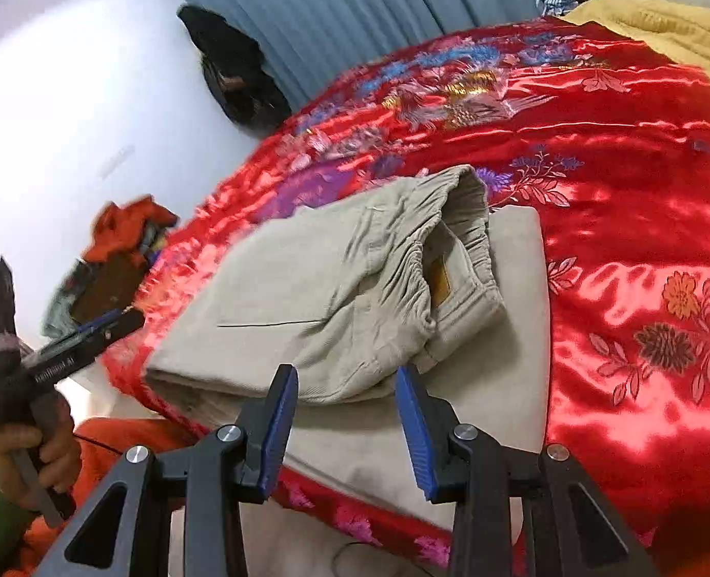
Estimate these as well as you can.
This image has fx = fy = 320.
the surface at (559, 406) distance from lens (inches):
5
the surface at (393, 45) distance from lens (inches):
71
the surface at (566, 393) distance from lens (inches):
5
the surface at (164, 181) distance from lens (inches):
74
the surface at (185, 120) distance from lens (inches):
77
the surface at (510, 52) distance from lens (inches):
21
